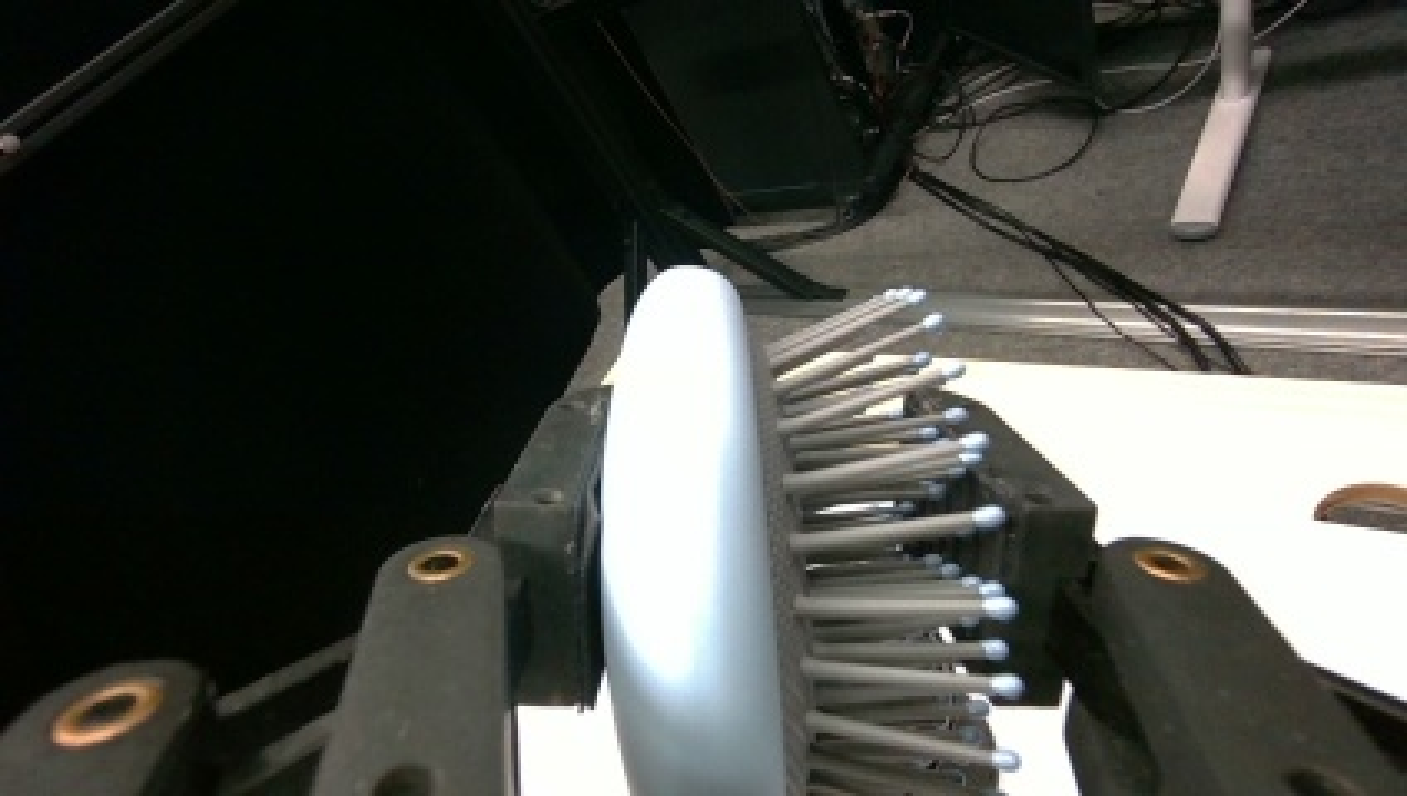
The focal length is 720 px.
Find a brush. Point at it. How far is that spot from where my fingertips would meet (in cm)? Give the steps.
Where the fingertips would meet: pixel (759, 439), depth ≈ 11.2 cm
Brush: pixel (808, 678), depth ≈ 7.7 cm
Ahead = object depth − fingertip depth = 7.7 − 11.2 = -3.5 cm
Right of the fingertips ≈ 0.3 cm
Down from the fingertips ≈ 2.4 cm
Distance = √(ahead² + right² + down²) = √((-3.5)² + 0.3² + 2.4²) = 4.3 cm
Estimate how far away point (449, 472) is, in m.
1.38
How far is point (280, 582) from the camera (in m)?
1.13
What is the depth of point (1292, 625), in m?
0.30
